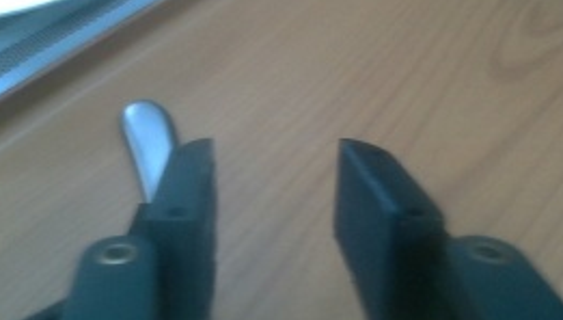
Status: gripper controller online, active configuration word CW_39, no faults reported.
Q: Less than 0.3 meters from the camera: is that where the slim silver metal utensil @ <145, 139> is? (yes/no)
A: yes
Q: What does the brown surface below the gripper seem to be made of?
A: It seems to be made of wood or a wood-look laminate.
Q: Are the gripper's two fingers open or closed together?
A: Open, with a gap between
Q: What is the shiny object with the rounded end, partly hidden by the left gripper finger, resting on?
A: It is resting on the brown wood-grain surface.
Q: Can you see whether pixel <26, 197> or pixel <298, 11> is farther from the camera? Reply in plain English.
A: When pixel <26, 197> and pixel <298, 11> are compared by camera distance, the farther is pixel <298, 11>.
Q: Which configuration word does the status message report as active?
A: CW_39
Q: Need depth of pixel <300, 115> from the camera. Reply in plain English.
A: Pixel <300, 115> has a depth from the camera of 0.184 meters.
